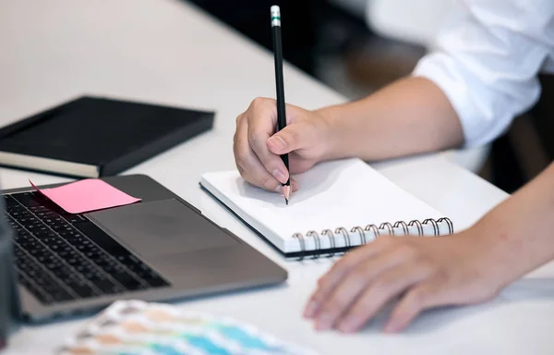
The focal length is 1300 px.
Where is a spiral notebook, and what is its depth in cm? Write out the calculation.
Location: (328, 209)
Edges: (200, 185), (451, 222)
Size in pixels = sqrt((451 - 200)^2 + (222 - 185)^2) = 254 px
True size ≈ 20.4 cm
Depth = focal length * true size / size in pixels = 1300 * 20.4 / 254 = 104.4 cm
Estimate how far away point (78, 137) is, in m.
1.215
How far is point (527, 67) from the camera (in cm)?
131.9
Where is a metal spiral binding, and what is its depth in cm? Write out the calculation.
Location: (363, 234)
Edges: (300, 243), (451, 223)
Size in pixels = sqrt((451 - 300)^2 + (243 - 223)^2) = 152 px
True size ≈ 11.6 cm
Depth = focal length * true size / size in pixels = 1300 * 11.6 / 152 = 99.2 cm
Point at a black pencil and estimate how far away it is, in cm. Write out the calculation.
Location: (279, 88)
Edges: (275, 5), (286, 202)
Size in pixels = sqrt((286 - 275)^2 + (202 - 5)^2) = 197 px
True size ≈ 16.3 cm
Depth = focal length * true size / size in pixels = 1300 * 16.3 / 197 = 107.6 cm
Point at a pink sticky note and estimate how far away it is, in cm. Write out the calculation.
Location: (86, 196)
Edges: (30, 184), (139, 199)
Size in pixels = sqrt((139 - 30)^2 + (199 - 184)^2) = 110 px
True size ≈ 9.0 cm
Depth = focal length * true size / size in pixels = 1300 * 9.0 / 110 = 106.4 cm
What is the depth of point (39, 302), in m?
0.881
